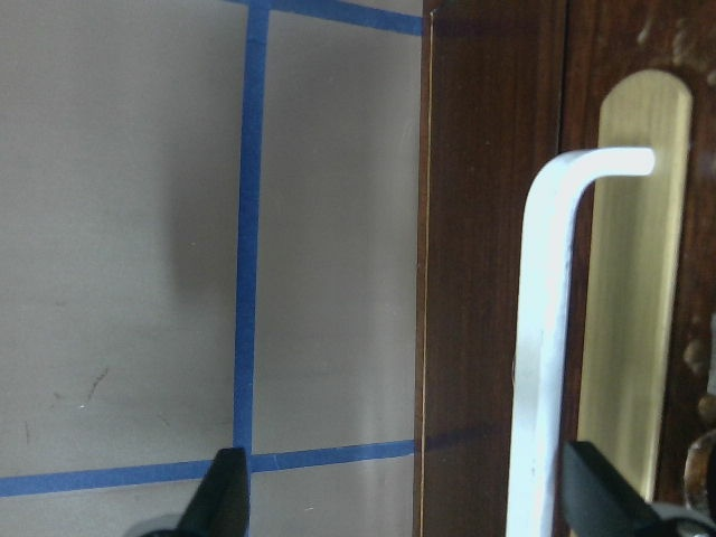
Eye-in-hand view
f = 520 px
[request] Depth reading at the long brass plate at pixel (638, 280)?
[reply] approx. 14.7 centimetres
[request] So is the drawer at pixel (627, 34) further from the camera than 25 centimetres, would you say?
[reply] no
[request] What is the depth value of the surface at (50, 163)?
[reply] approx. 23.2 centimetres
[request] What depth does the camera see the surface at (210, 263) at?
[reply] approx. 26.0 centimetres
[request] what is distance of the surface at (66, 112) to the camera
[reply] approx. 23.1 centimetres
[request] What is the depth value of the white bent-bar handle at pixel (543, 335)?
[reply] approx. 14.3 centimetres
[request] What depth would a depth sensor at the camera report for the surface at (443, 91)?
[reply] approx. 25.8 centimetres
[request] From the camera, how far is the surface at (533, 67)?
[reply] approx. 19.1 centimetres
